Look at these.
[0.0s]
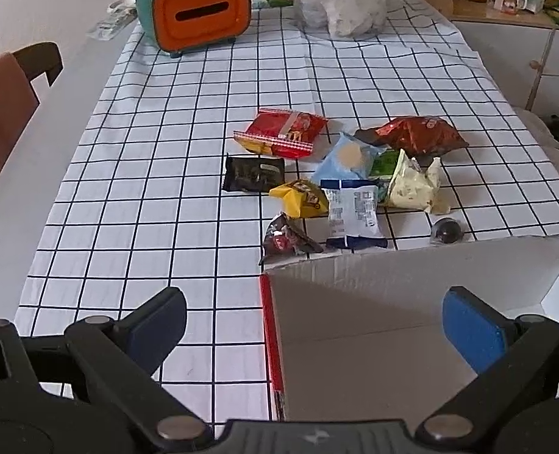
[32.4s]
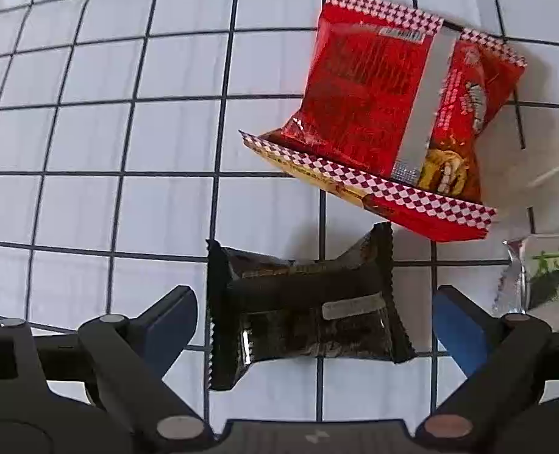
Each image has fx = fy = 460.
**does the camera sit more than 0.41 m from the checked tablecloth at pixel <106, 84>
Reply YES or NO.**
NO

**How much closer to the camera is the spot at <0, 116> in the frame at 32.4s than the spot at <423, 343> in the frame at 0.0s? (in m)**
0.167

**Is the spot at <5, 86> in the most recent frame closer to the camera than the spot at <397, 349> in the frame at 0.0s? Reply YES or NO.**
YES

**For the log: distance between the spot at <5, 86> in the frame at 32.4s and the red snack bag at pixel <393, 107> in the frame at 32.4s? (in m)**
0.222

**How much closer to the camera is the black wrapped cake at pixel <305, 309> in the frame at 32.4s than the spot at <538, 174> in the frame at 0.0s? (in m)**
0.389

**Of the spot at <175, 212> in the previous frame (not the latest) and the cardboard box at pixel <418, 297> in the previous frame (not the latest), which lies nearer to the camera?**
cardboard box at pixel <418, 297> in the previous frame (not the latest)

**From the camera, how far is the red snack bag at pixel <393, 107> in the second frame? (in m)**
0.166

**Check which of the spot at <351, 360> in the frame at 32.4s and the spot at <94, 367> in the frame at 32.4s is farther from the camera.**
spot at <351, 360> in the frame at 32.4s

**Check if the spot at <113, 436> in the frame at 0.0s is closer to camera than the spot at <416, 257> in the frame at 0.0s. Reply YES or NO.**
YES

